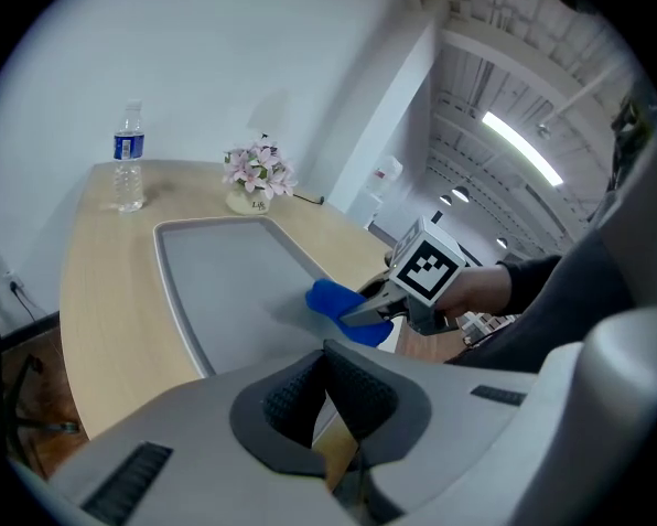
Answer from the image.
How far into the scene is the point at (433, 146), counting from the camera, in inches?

It's 135.1 inches away.

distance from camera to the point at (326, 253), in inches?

It's 18.5 inches away.

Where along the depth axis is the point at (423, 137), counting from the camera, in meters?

Roughly 2.834 meters.

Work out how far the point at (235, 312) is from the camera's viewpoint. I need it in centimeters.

It's about 20.1 centimeters away.

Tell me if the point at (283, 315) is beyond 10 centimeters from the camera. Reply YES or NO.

YES

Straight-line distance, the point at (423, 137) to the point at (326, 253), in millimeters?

Looks like 4164 millimeters.

